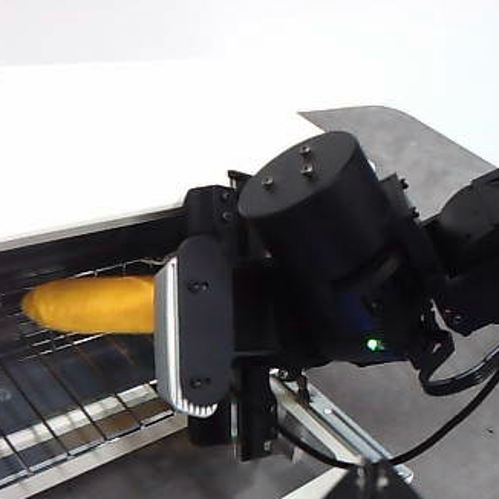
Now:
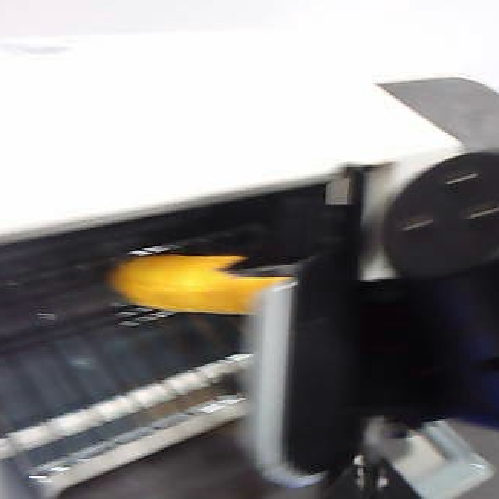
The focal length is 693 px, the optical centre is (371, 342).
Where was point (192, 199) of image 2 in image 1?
[98, 222]
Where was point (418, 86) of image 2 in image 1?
[344, 115]
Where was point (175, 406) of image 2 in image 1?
[93, 432]
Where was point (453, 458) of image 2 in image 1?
hidden
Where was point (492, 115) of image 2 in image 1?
[408, 140]
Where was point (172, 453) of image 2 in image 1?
[92, 480]
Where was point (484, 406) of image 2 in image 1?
moved
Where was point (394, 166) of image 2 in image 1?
hidden
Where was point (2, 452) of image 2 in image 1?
out of view
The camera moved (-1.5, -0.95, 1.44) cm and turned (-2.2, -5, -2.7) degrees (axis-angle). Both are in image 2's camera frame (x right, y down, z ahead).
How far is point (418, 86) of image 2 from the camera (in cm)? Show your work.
In image 1: (344, 115)
Lens distortion: small
Without the rotation = (344, 115) rotated by (2.2, 5, 2.7) degrees = (416, 85)
Disparity in x = 416 - 418 = -2 px, too small to triangulate
Depth by eye ≈ 111.1 cm
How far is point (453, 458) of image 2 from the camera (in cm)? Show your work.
In image 1: hidden, so can't triangulate
Depth by eye ≈ 48.7 cm
